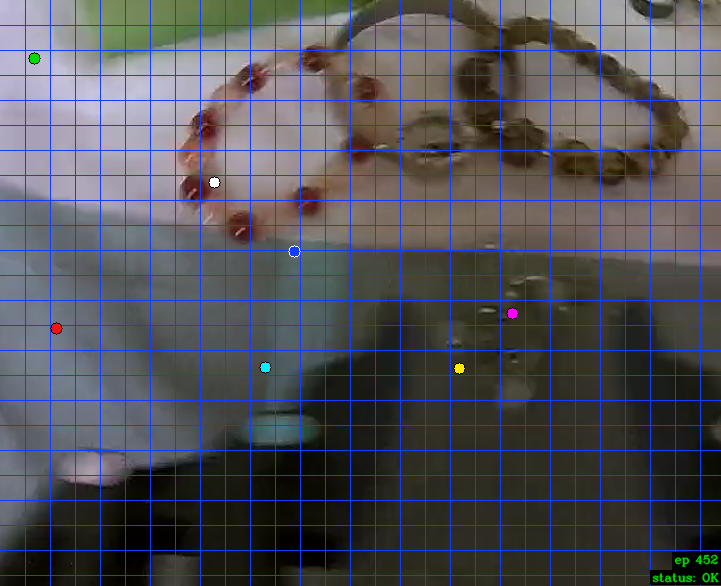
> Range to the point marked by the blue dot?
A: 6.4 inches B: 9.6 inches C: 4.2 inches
A: 6.4 inches
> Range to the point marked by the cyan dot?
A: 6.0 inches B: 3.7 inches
A: 6.0 inches
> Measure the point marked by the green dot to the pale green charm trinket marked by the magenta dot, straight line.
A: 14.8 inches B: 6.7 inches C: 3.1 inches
B: 6.7 inches
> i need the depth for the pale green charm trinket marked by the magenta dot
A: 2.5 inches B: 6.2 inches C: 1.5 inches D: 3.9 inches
B: 6.2 inches
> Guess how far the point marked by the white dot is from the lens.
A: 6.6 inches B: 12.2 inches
A: 6.6 inches
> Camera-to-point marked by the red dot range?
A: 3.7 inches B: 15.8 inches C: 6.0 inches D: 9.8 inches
C: 6.0 inches
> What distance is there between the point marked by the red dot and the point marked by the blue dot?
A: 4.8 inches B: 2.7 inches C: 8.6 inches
B: 2.7 inches
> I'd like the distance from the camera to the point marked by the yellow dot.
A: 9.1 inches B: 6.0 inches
B: 6.0 inches
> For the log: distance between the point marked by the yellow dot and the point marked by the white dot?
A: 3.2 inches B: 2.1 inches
A: 3.2 inches
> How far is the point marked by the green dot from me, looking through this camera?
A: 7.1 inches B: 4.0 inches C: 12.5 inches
A: 7.1 inches
